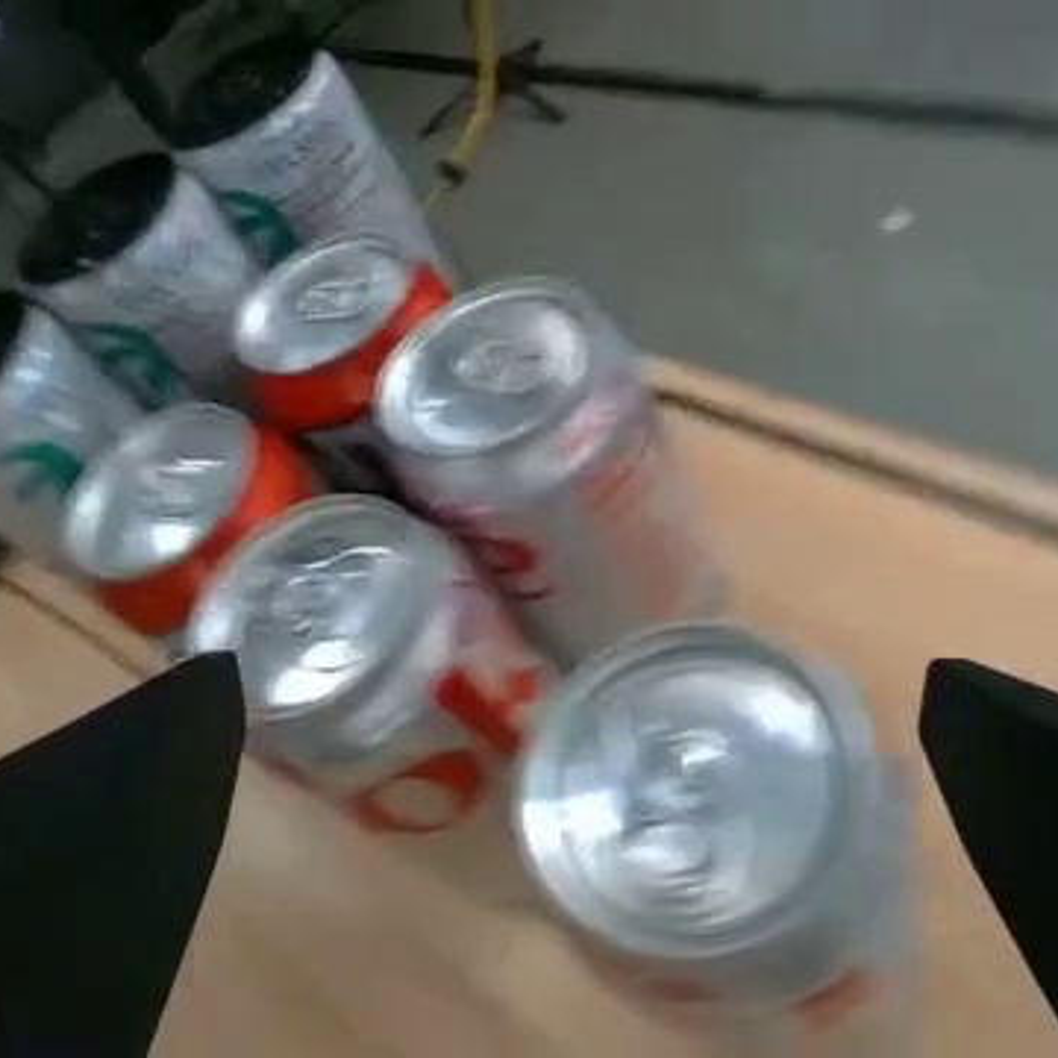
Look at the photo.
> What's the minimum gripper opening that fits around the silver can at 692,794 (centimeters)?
6.1
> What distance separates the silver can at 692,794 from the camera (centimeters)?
15.0
